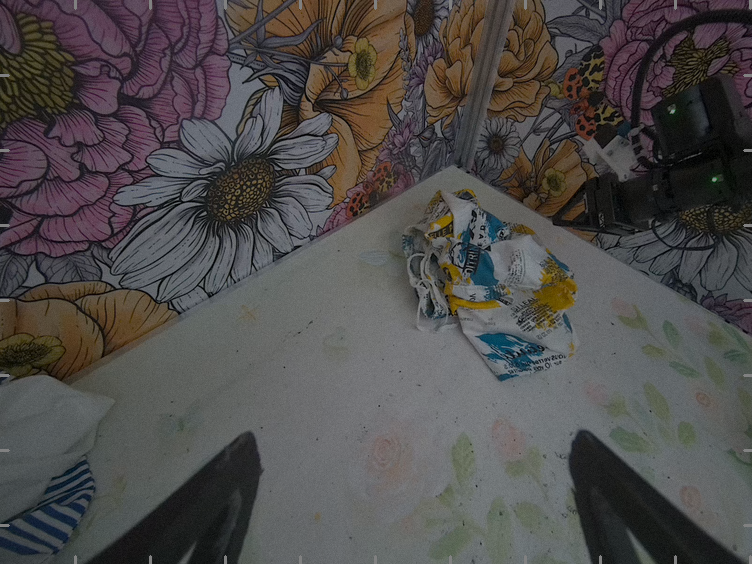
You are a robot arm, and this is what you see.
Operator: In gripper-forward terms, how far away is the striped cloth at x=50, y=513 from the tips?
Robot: approximately 0.107 metres
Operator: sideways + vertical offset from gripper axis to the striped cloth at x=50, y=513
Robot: left 0.328 metres / down 0.222 metres
